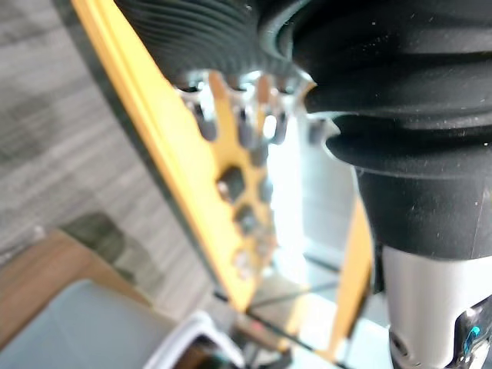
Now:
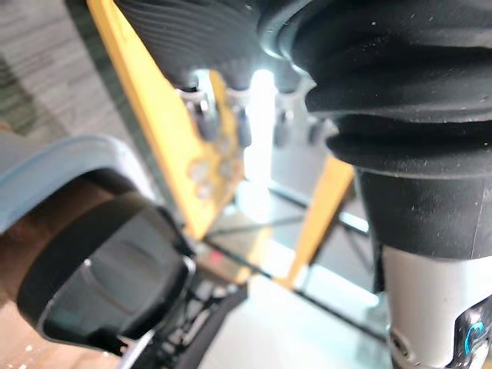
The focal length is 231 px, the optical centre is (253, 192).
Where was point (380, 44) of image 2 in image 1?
on the gripper
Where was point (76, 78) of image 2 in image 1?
[150, 211]
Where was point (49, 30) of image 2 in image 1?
[135, 189]
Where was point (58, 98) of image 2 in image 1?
[139, 227]
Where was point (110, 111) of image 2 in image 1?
[170, 223]
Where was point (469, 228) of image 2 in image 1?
on the gripper
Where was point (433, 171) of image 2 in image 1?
on the gripper
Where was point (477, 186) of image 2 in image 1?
on the gripper
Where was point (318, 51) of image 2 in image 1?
on the gripper
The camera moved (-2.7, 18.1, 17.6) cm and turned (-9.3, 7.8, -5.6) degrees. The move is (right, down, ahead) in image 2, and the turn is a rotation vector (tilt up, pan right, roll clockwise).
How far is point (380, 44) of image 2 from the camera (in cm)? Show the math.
Same point in image 1: it moves with the camera, so can't triangulate
Estimated depth ≈ 5.0 cm
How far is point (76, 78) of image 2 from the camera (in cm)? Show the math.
Same point in image 1: (150, 211)
Lens distortion: small
Corrected for the turn = (150, 211) rotated by (9.3, -7.8, 5.6) degrees = (110, 161)
Shift in y = 161 − 78 = 83 px
Pixels from centre = 161 − 192 = -31 px
Depth = (focal length × move down − pixels from centre × move ahead) / shift = (231 × 18.1 − (-31) × 17.6) / 83 = (4181.1 − (-545.6)) / 83 = 4726.7 / 83 = 56.9 cm
